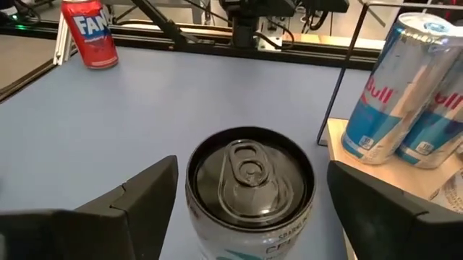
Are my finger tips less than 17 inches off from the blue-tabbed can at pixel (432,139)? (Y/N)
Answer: Y
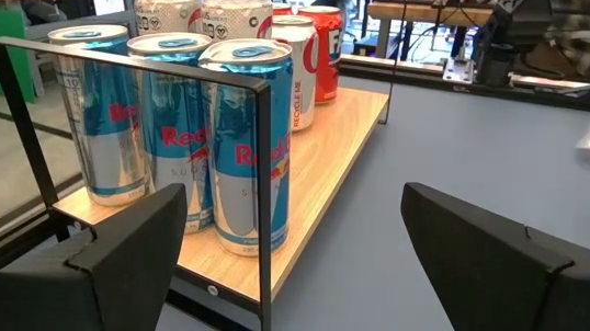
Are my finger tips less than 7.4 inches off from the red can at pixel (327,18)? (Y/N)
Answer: N
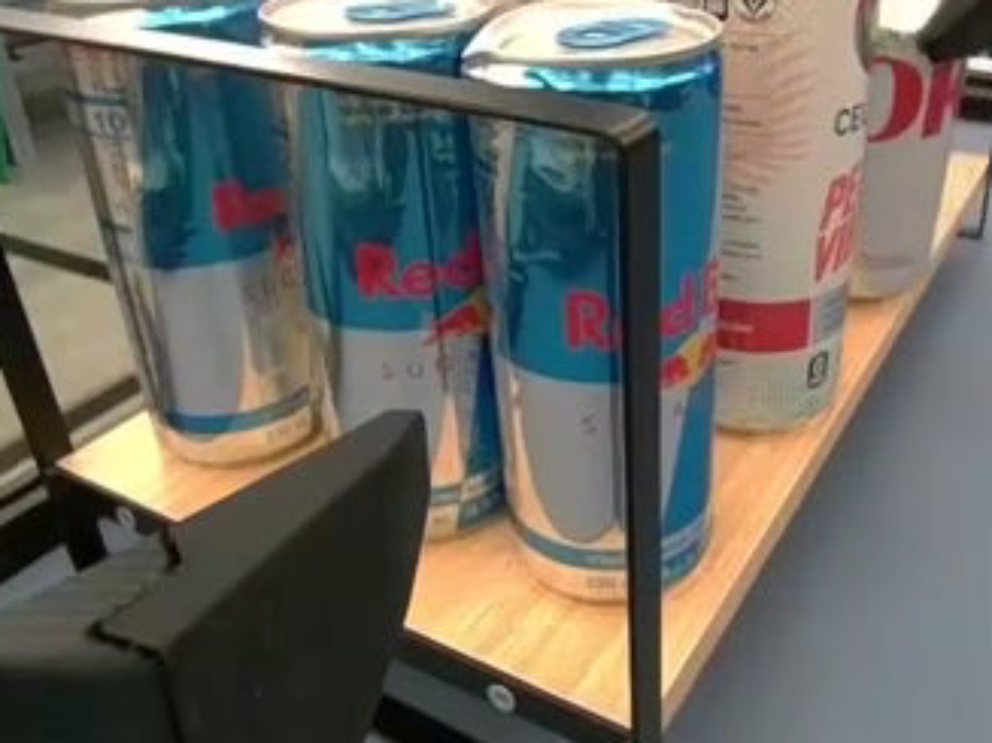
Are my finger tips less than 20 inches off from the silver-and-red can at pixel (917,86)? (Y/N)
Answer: Y
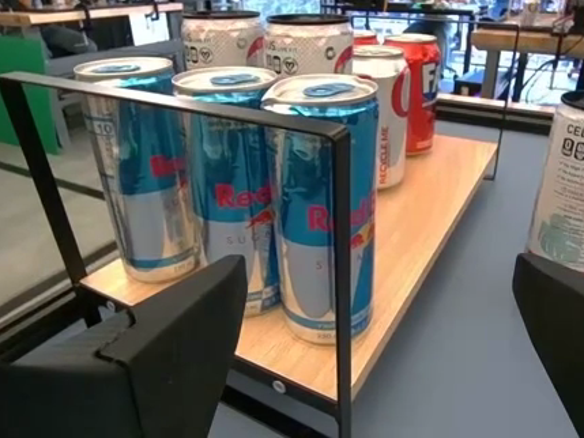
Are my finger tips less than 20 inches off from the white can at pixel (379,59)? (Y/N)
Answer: Y
